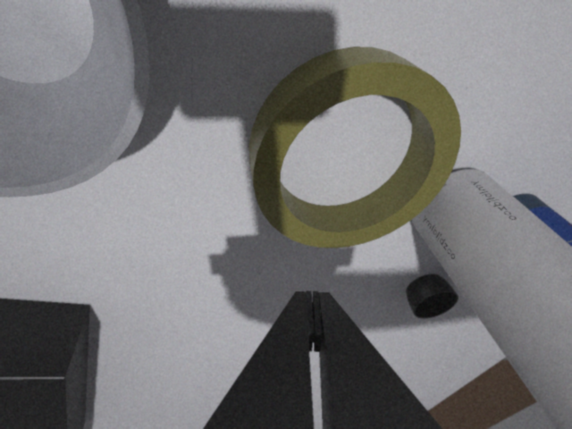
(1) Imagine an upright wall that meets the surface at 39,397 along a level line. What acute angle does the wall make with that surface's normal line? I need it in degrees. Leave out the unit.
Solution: 0
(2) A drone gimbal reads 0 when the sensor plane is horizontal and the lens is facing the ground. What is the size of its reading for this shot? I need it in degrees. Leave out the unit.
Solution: 41
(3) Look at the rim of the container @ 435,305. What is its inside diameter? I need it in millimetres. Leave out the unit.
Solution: 35
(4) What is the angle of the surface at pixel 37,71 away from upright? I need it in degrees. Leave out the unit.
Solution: 90
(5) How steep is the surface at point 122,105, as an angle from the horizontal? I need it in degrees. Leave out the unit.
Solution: 68
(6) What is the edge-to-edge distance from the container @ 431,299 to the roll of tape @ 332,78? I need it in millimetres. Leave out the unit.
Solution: 94
